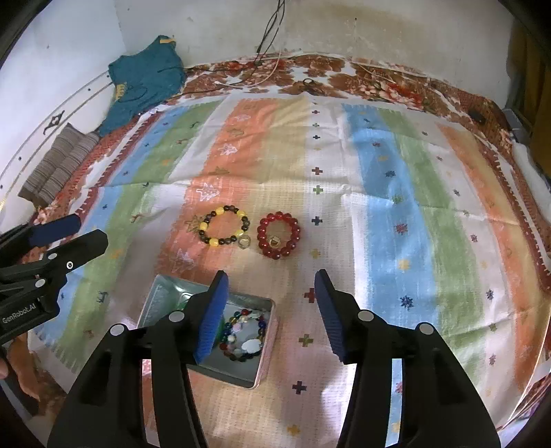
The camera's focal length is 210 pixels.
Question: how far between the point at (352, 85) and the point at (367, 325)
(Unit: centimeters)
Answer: 81.6 centimeters

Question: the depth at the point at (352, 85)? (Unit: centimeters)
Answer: 61.6 centimeters

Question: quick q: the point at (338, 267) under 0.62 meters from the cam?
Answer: yep

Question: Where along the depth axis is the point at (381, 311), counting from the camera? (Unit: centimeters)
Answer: 23.5 centimeters

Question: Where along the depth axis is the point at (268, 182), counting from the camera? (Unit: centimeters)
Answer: 35.9 centimeters

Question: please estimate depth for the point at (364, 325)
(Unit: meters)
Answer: 0.071 meters

